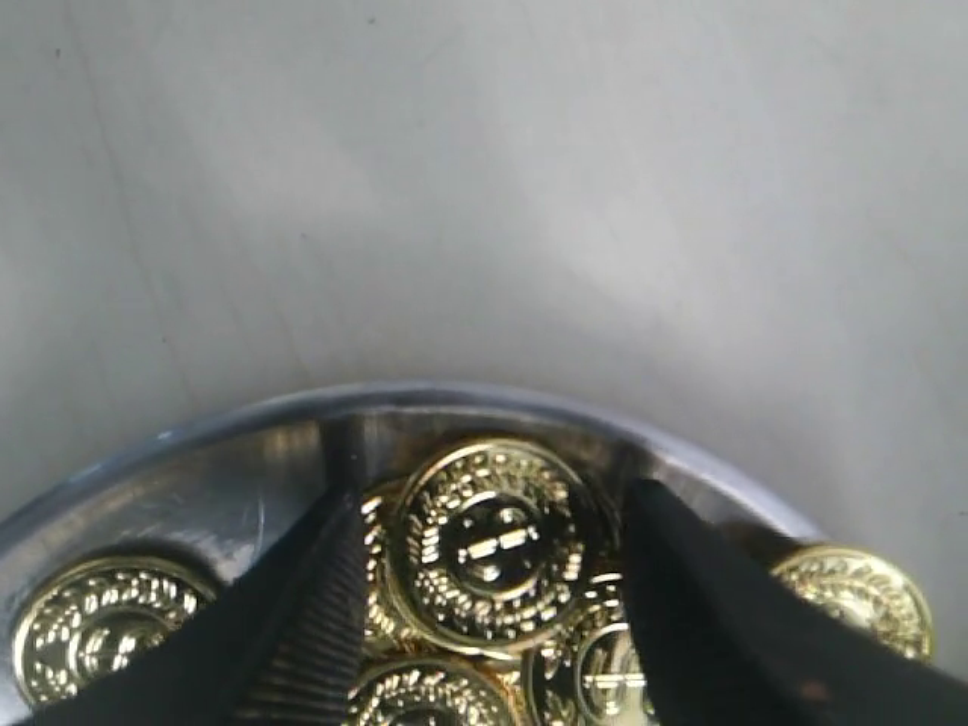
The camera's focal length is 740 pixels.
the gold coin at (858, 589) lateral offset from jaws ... 5.7 centimeters right
